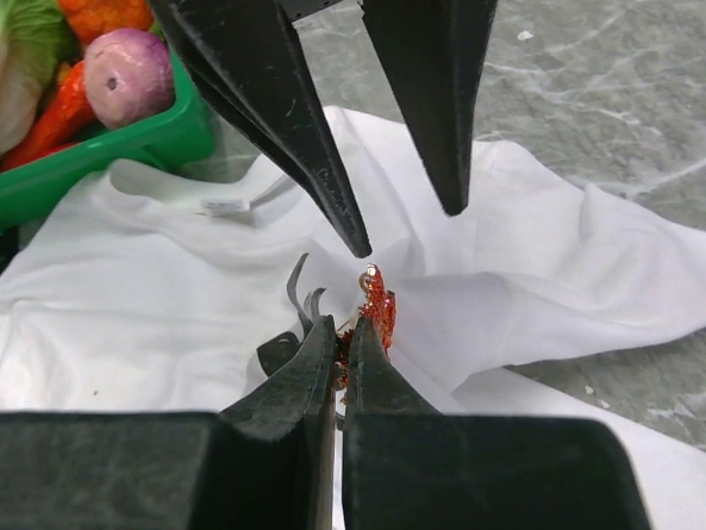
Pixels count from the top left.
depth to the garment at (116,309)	0.336 metres.
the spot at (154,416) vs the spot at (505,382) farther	The spot at (505,382).
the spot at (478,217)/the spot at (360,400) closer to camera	The spot at (360,400).
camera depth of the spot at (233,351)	0.308 metres.
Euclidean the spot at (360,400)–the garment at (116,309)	0.307 metres.
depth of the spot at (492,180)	0.311 metres.
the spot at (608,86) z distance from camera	0.319 metres.
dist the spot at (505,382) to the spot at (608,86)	0.218 metres.
